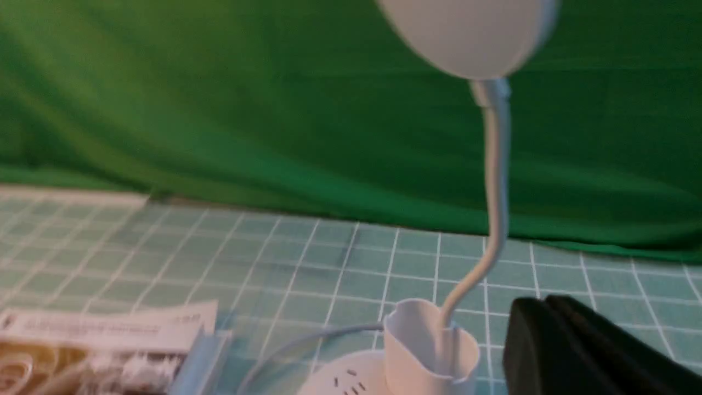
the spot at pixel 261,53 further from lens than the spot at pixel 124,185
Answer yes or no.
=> No.
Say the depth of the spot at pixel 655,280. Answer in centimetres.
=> 48
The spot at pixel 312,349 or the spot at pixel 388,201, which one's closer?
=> spot at pixel 312,349
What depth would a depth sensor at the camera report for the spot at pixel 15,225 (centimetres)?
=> 59
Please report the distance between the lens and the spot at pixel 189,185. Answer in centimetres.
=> 62
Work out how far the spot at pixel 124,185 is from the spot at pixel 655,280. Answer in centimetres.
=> 62
